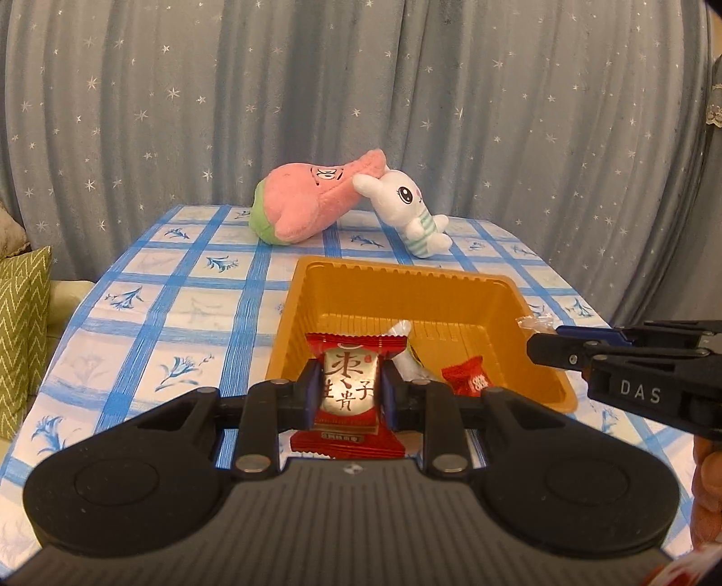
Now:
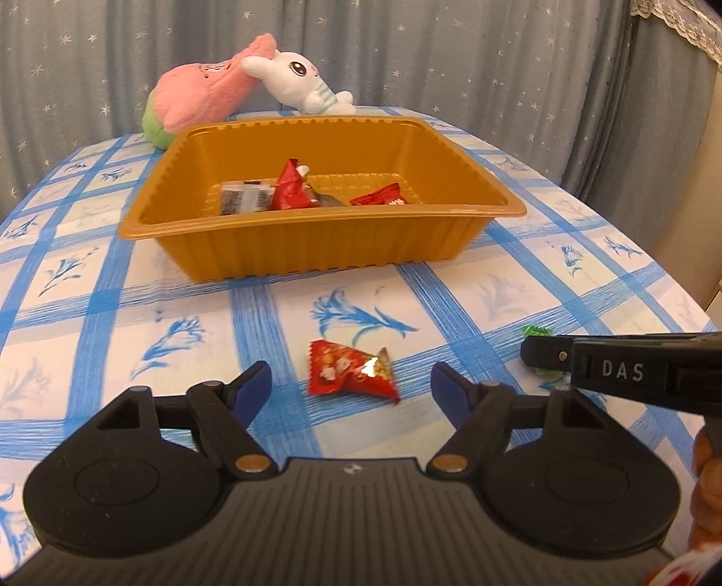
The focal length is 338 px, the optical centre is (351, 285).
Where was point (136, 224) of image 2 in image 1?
hidden
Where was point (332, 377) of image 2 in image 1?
hidden
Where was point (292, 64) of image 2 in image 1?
[400, 190]
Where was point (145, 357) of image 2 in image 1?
hidden
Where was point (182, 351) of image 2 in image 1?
hidden
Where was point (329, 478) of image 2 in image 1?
on the gripper
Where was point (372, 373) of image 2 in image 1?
hidden
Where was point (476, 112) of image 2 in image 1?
[554, 226]
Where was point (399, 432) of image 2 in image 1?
hidden
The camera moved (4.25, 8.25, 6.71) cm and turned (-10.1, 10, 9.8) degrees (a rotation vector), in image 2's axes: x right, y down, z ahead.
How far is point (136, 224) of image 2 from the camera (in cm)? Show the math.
In image 1: hidden, so can't triangulate
Depth by eye ~ 16.6 cm
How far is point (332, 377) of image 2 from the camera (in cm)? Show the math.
In image 1: hidden, so can't triangulate
Depth by eye ~ 16.0 cm
